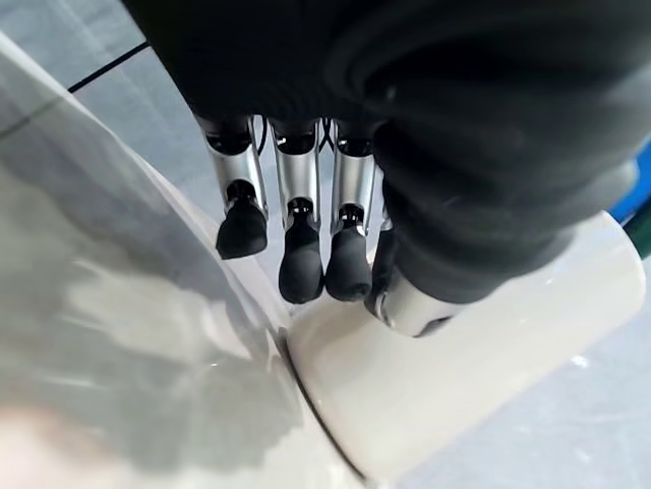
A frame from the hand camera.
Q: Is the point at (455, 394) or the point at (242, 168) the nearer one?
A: the point at (242, 168)
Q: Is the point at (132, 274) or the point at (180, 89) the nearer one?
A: the point at (180, 89)
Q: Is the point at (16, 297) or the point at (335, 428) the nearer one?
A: the point at (16, 297)
